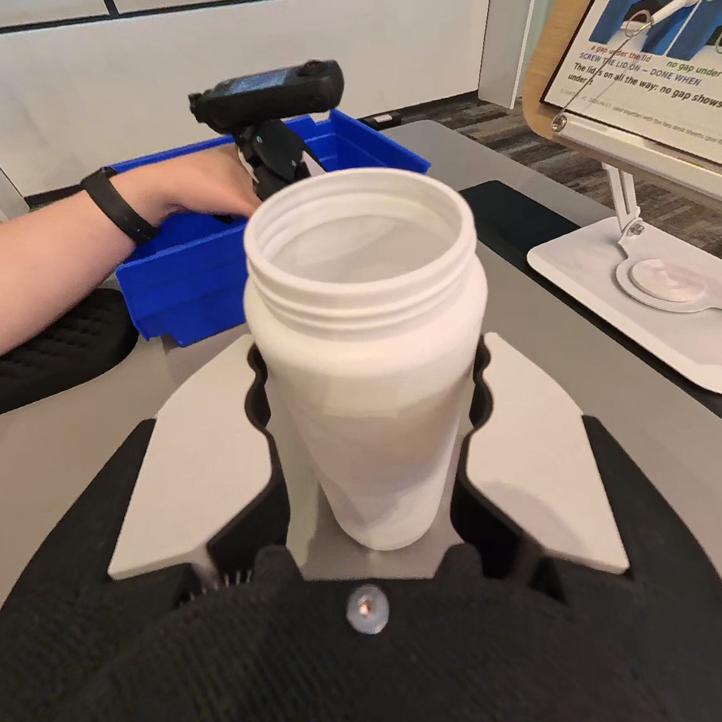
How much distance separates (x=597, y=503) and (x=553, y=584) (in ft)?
0.064

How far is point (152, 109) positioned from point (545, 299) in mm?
2754

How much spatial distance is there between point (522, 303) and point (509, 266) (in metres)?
0.059

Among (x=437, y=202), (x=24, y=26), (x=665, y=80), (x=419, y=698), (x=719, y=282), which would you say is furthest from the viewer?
(x=24, y=26)

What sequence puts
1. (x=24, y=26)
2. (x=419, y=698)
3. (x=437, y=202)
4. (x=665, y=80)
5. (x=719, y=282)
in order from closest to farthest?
1. (x=419, y=698)
2. (x=437, y=202)
3. (x=665, y=80)
4. (x=719, y=282)
5. (x=24, y=26)

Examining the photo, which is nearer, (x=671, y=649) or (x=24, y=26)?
(x=671, y=649)

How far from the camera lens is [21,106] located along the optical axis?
1982 millimetres

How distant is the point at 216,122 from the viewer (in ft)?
1.027

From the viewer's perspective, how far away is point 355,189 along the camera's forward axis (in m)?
0.108

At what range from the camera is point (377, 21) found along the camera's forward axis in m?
2.412

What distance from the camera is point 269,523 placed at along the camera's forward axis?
2.91 inches

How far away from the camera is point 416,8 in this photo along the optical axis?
8.068 feet

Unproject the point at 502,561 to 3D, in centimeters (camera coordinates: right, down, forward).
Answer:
(2.7, 3.7, 6.8)

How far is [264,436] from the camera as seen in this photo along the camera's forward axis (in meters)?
0.084

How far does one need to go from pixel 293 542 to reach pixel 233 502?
190mm

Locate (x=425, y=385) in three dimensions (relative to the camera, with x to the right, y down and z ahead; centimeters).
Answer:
(1.7, 0.6, 9.7)

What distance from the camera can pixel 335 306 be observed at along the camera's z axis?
0.078 m

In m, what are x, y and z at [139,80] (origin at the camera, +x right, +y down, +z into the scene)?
(-1.254, -1.603, 2.109)

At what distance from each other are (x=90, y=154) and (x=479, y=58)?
2.901 meters

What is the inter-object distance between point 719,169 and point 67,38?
2.847 metres

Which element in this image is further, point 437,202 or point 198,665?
point 437,202

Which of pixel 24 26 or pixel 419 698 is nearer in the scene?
pixel 419 698

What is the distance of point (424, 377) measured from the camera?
9.3 cm
